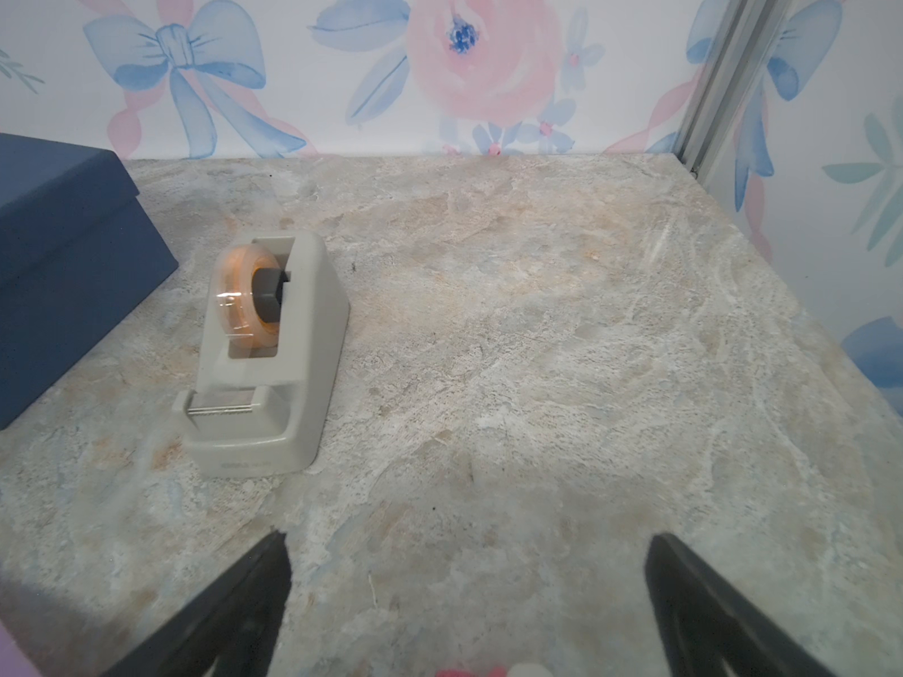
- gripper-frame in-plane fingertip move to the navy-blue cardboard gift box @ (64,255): 221 mm left; 35 mm up
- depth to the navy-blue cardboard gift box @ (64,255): 203 mm
